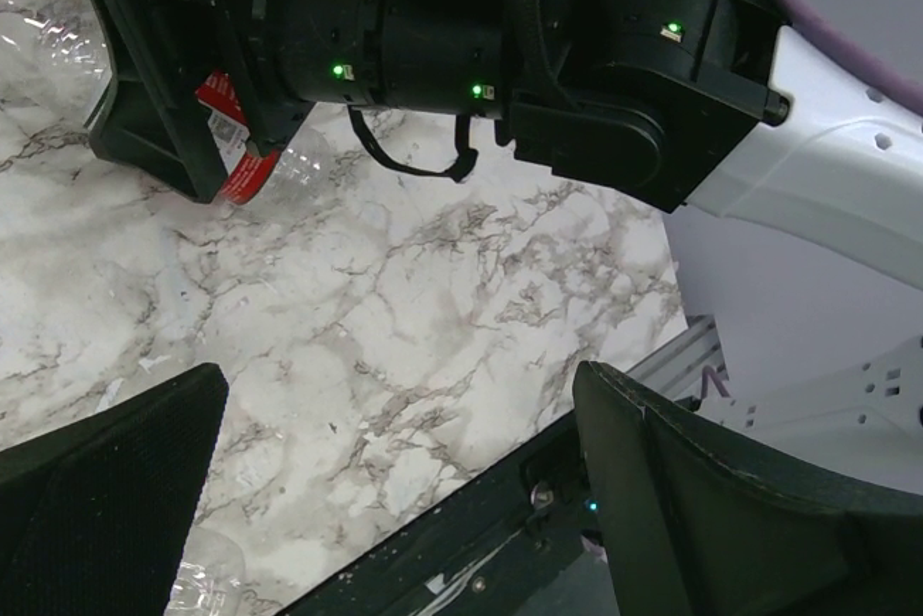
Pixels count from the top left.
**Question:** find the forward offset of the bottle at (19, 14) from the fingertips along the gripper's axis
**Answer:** 0.242 meters ahead.

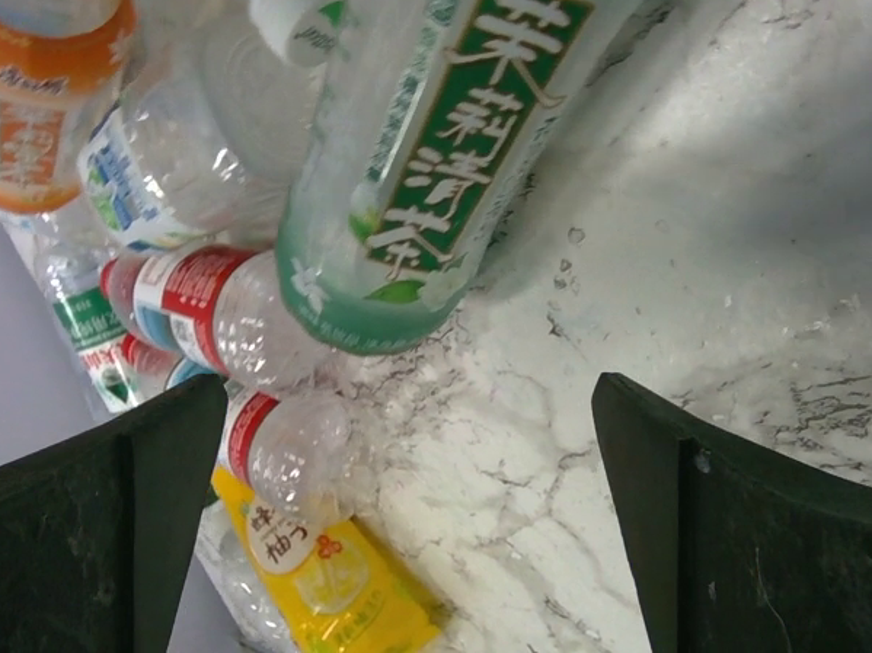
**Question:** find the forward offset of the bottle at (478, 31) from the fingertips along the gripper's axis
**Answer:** 0.036 meters ahead.

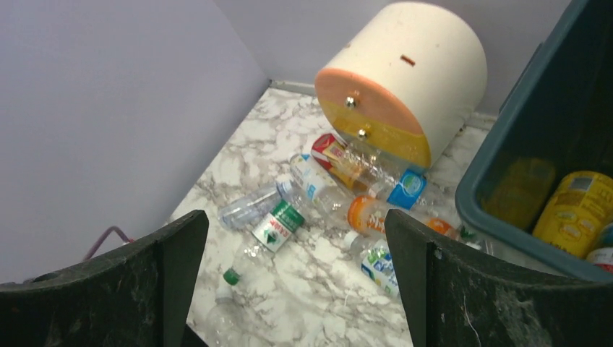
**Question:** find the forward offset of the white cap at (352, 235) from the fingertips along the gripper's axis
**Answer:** 0.185 meters ahead.

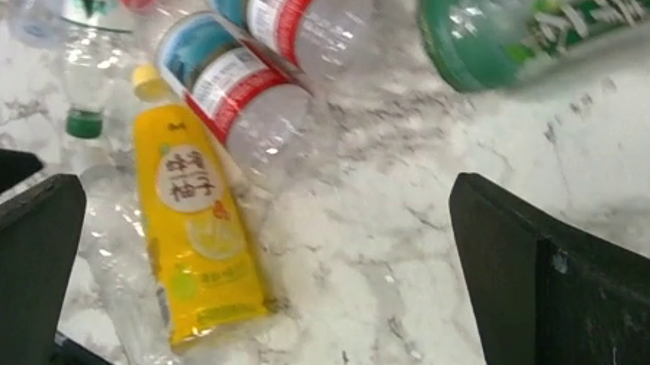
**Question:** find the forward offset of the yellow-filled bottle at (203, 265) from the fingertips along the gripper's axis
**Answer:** 0.101 meters ahead.

